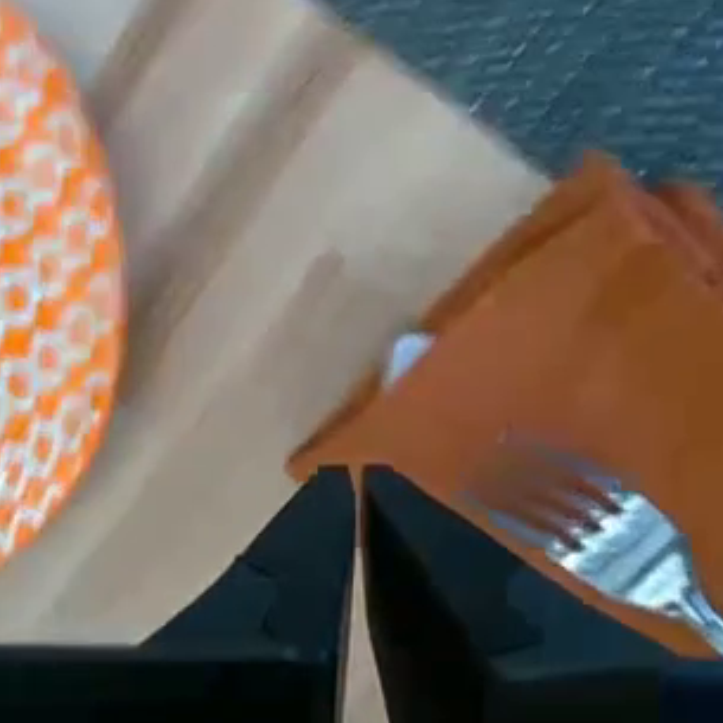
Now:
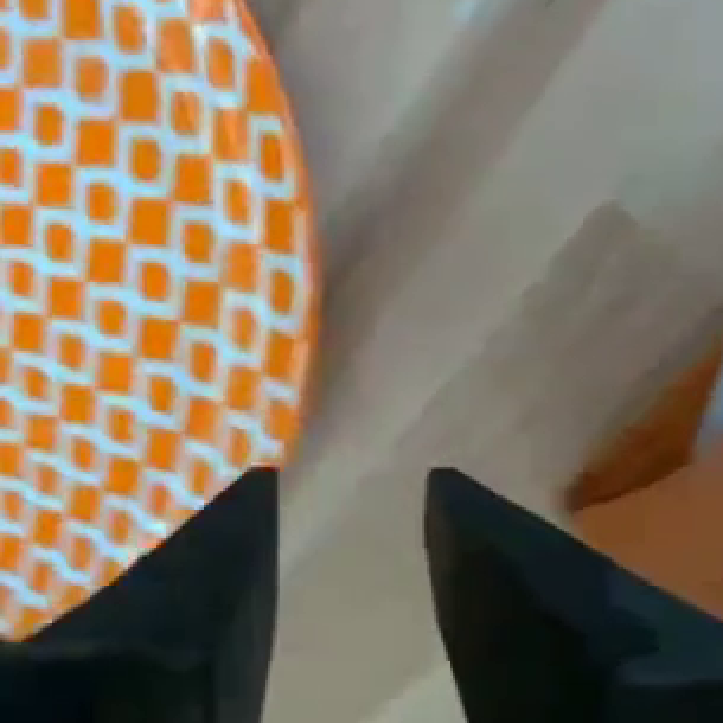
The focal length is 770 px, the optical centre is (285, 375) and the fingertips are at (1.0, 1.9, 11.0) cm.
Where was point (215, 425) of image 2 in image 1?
[56, 407]
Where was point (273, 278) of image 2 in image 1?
[98, 295]
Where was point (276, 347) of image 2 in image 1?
[99, 345]
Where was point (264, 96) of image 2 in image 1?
[95, 163]
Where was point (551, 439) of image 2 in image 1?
[293, 416]
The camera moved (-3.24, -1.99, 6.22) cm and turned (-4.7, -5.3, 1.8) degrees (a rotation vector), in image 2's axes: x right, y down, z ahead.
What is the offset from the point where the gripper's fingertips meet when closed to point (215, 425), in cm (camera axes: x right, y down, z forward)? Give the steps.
In image 1: (56, 407)
Lens distortion: small
With the camera's turn undone = (56, 407) rotated by (4.7, 5.3, -1.8) degrees = (132, 350)
Shift in x = 132 - 215 = -83 px
Pixels from centre = 132 - 285 = -153 px
Depth = (focal length · move right - pixels from centre · move ahead) / shift = (770 · (-3.24) - (-153) · 6.22) / (-83) = (-2494.8 - (-951.66)) / (-83) = -1543.14 / (-83) = 18.6 cm
Right of the camera = (x - centre x) · depth / focal length = (215 - 285) · 18.6 / 770 = -1.7 cm
Down from the camera = (y - centre y) · depth / focal length = (425 - 375) · 18.6 / 770 = 1.2 cm
From the fingertips = (right, down, depth) - fingertips = (-1.7, 1.2, 18.6) - (1.0, 1.9, 11.0) = (-2.7, -0.7, 7.6) cm
Between the fingers? no
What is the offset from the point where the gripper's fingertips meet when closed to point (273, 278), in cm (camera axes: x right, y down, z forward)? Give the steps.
In image 1: (98, 295)
Lens distortion: small
With the camera's turn undone = (98, 295) rotated by (4.7, 5.3, -1.8) degrees = (167, 237)
Shift in x = 167 - 273 = -106 px
Pixels from centre = 167 - 285 = -118 px
Depth = (focal length · move right - pixels from centre · move ahead) / shift = (770 · (-3.24) - (-118) · 6.22) / (-106) = (-2494.8 - (-733.96)) / (-106) = -1760.84 / (-106) = 16.6 cm
Right of the camera = (x - centre x) · depth / focal length = (273 - 285) · 16.6 / 770 = -0.3 cm
Down from the camera = (y - centre y) · depth / focal length = (278 - 375) · 16.6 / 770 = -2.1 cm
From the fingertips = (right, down, depth) - fingertips = (-0.3, -2.1, 16.6) - (1.0, 1.9, 11.0) = (-1.3, -4.0, 5.6) cm
Between the fingers? no
